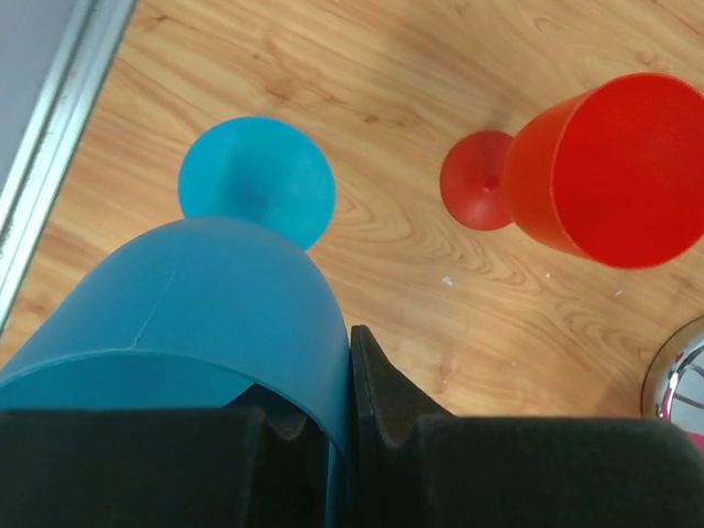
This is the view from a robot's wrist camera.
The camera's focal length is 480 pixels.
What's the camera's distance to the spot at pixel x=498, y=49?
The camera is 34.9 cm from the spot at pixel x=498, y=49.

Figure out the depth difference between the spot at pixel x=432, y=206 and the closer spot at pixel x=106, y=316
My estimate is 28.1 cm.

Can you estimate how far the spot at pixel x=498, y=49 is from the spot at pixel x=582, y=229?
The distance is about 17.7 cm.

